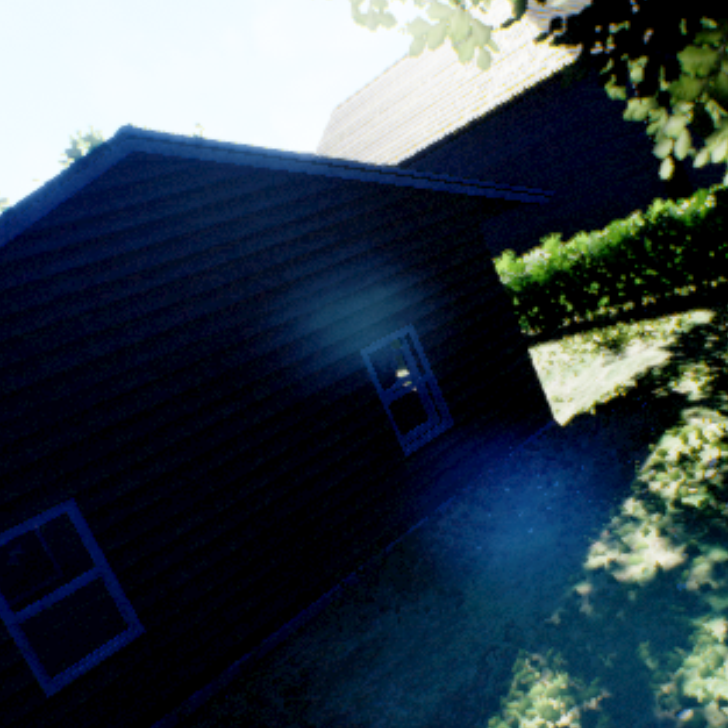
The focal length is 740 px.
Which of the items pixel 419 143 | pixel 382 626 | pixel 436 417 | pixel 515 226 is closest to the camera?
pixel 382 626

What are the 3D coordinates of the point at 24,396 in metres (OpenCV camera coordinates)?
(-3.28, 0.34, 7.62)

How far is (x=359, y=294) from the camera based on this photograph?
33.3ft

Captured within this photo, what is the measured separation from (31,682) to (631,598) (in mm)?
5606

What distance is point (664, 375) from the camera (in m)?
10.2

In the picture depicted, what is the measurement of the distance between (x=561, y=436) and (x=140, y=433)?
5239mm

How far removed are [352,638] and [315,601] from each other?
2136 millimetres

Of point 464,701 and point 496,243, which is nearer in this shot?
point 464,701

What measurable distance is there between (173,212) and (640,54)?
786 centimetres

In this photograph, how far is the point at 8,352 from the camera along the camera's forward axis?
761 cm

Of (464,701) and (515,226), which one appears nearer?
(464,701)

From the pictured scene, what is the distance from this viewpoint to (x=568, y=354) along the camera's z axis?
14405 mm

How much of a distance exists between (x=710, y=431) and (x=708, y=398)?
4.00ft

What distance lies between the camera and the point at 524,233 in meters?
23.8

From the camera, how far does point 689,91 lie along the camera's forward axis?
5.45 ft

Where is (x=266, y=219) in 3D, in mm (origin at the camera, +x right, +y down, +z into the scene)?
(-1171, -1767, 9520)

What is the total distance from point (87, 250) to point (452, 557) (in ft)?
16.3

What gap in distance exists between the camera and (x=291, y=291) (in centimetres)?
956

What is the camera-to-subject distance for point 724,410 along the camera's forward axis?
26.3 ft

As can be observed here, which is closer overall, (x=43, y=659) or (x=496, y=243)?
(x=43, y=659)

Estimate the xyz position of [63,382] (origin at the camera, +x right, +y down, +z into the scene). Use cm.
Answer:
(-299, 21, 785)

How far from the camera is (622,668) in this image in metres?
4.59

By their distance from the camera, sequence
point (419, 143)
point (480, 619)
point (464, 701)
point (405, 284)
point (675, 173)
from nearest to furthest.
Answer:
point (464, 701) < point (480, 619) < point (405, 284) < point (675, 173) < point (419, 143)
